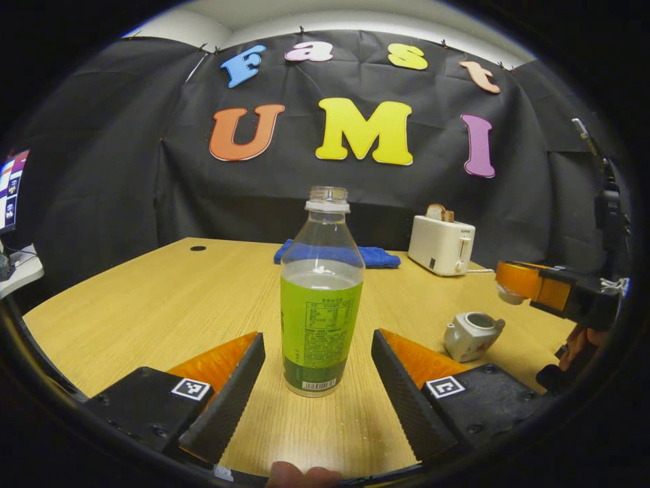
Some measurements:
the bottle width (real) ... 5.2 centimeters
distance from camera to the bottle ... 13.0 centimeters
